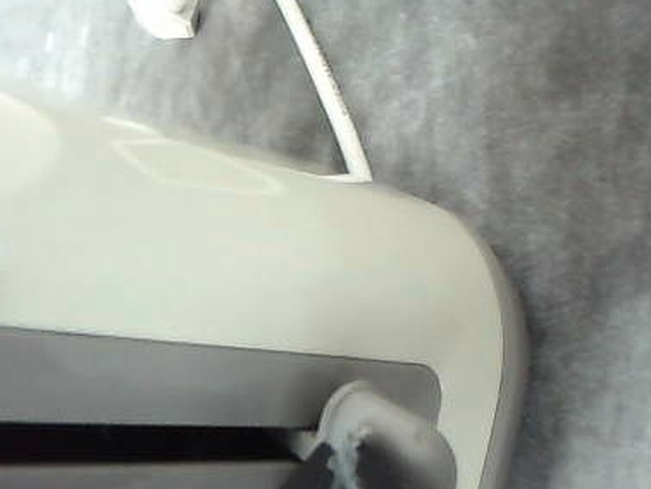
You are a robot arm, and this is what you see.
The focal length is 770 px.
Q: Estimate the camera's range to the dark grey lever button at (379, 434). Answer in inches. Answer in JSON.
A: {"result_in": 5.4}
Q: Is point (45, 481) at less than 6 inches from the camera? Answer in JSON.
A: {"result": true}
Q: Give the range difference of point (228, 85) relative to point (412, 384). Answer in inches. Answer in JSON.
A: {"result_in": 8.5}
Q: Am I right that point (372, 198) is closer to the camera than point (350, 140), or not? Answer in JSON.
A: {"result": true}
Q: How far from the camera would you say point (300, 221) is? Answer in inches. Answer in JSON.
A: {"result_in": 6.3}
